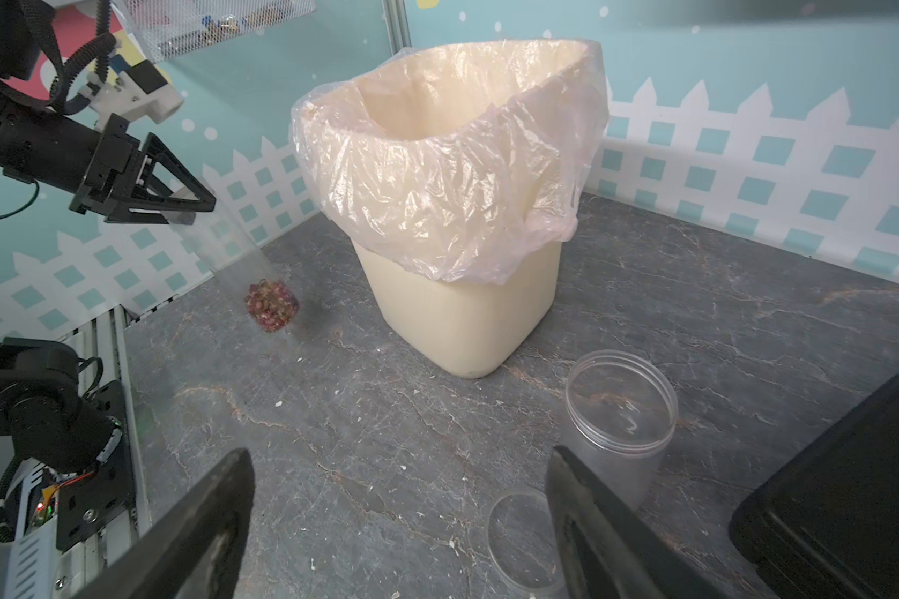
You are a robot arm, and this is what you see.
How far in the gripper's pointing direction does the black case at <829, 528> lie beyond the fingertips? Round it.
Around 6 cm to go.
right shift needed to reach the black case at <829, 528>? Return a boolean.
true
